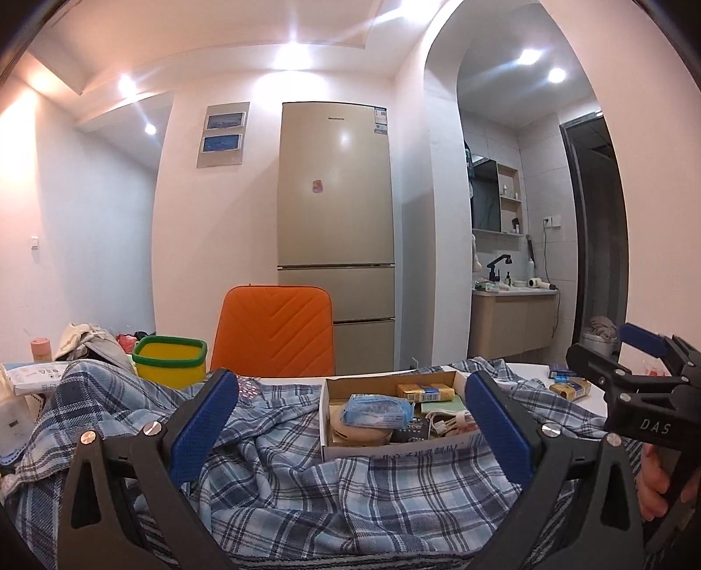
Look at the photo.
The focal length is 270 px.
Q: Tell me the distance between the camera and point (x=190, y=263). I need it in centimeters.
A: 151 cm
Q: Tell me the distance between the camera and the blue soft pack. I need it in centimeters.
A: 29 cm
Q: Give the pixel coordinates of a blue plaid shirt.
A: (x=307, y=492)
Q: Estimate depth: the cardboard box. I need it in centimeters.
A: 26 cm
